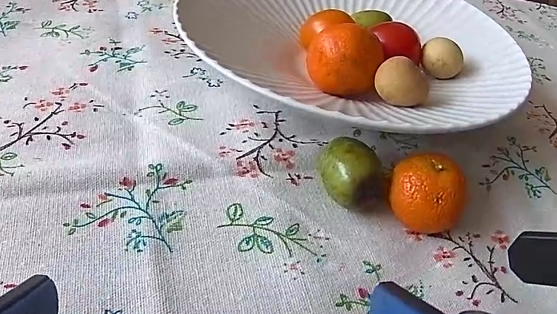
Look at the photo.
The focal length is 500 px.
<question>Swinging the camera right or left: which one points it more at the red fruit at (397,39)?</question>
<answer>Right.</answer>
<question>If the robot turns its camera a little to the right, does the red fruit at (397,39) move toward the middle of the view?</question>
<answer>Yes.</answer>
